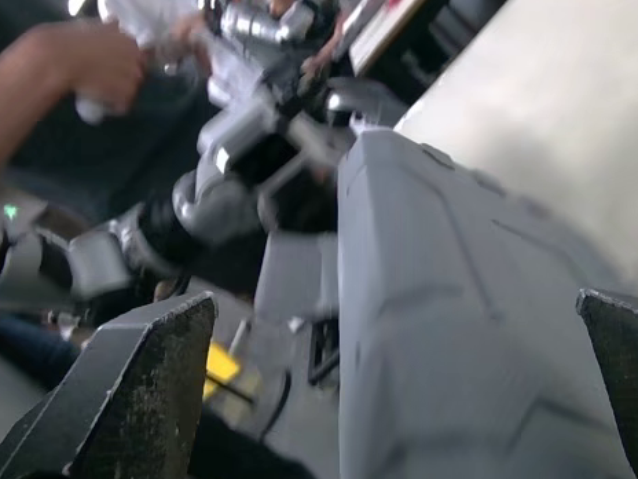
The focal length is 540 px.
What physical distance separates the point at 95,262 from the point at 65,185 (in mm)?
544

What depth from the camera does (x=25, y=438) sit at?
59 millimetres

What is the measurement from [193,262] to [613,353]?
14.27 inches

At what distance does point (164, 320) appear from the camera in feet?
0.256

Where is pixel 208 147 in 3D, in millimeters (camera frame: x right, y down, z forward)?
(-60, -50, 305)

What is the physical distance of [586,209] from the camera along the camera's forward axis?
27.4 cm

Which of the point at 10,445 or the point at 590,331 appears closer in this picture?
the point at 10,445

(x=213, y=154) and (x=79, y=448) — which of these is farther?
(x=213, y=154)

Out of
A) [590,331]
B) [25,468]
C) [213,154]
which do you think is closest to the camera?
[25,468]

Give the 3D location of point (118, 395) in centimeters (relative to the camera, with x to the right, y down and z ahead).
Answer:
(-2.4, 1.9, 6.4)

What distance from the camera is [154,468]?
72 millimetres

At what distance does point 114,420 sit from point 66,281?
14.72 inches

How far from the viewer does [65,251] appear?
0.416 m

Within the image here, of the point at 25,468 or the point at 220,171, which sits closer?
the point at 25,468

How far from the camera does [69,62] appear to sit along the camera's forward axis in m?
0.535

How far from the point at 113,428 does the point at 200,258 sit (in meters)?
0.357

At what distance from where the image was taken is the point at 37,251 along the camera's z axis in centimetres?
39.3

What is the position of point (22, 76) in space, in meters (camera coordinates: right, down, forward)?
(-0.265, -0.146, 0.504)

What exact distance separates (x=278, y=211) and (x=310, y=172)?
0.029 m

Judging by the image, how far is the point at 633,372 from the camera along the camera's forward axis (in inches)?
3.08

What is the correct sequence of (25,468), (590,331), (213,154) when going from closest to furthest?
1. (25,468)
2. (590,331)
3. (213,154)

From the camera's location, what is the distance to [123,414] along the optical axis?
64 mm
